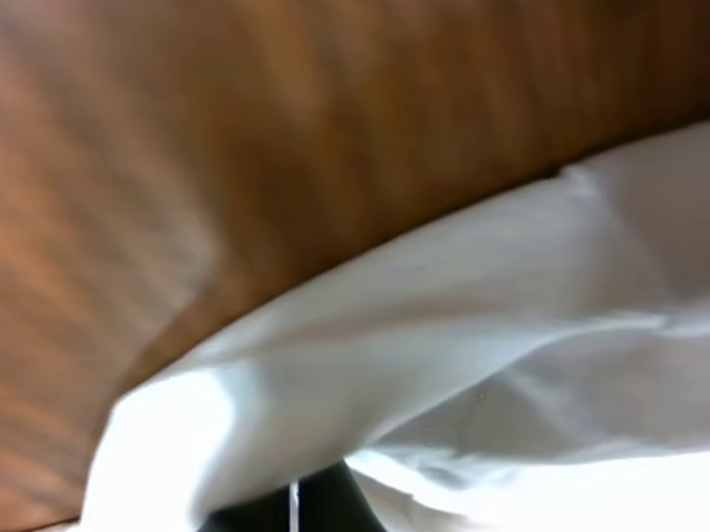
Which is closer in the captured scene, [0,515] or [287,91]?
[287,91]

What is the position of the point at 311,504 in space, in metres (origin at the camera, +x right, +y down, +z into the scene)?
(-0.006, 0.030, 0.064)

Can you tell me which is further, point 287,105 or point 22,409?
point 22,409

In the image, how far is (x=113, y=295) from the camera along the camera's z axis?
62 mm

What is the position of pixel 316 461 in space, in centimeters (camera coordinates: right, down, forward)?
(-0.6, 2.8, 7.4)

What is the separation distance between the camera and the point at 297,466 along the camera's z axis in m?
0.072

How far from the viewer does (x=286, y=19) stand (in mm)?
42

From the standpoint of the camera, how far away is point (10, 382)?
0.076m

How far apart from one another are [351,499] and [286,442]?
1.4cm

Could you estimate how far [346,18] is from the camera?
43mm

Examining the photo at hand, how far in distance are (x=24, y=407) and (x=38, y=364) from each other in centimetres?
1.5

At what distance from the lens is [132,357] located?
7.3 cm

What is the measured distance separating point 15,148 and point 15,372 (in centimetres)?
4.4

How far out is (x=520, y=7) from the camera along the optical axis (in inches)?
1.84

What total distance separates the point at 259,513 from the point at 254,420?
15mm

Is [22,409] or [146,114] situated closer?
[146,114]

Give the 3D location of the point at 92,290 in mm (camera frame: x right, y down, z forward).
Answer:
(-33, 3, 61)

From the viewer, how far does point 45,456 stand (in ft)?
0.317

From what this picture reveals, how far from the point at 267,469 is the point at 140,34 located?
5.7 centimetres

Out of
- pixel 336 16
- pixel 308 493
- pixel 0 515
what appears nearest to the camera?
pixel 336 16

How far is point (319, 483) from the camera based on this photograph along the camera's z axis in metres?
0.068

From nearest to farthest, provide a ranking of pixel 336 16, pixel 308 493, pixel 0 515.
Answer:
pixel 336 16 < pixel 308 493 < pixel 0 515
